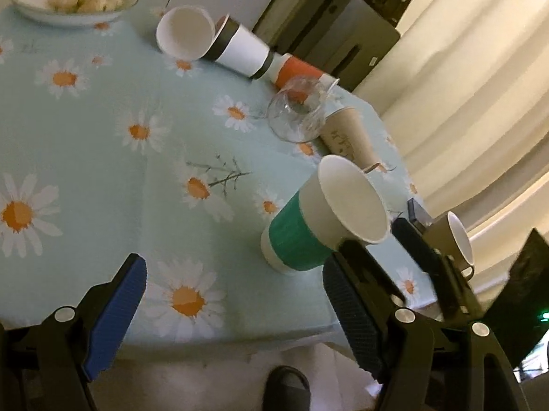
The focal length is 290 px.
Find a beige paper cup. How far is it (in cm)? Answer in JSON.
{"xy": [337, 205], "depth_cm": 18.8}
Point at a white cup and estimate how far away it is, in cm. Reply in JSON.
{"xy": [184, 33], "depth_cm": 33.5}
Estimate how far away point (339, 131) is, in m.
0.368
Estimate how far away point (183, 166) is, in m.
0.256
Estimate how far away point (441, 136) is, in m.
0.885
